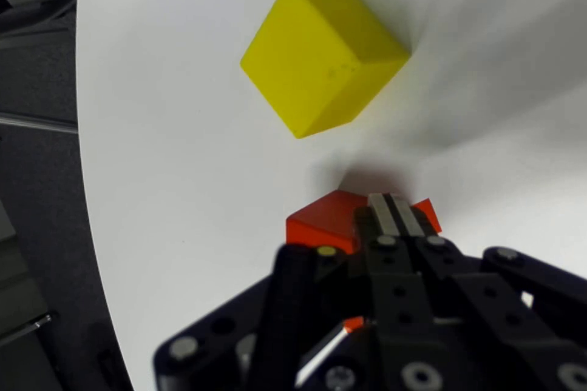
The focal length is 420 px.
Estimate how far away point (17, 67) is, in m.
2.244
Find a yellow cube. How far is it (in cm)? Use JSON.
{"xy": [324, 56], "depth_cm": 17.2}
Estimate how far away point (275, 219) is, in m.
0.289
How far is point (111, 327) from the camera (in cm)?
241.2
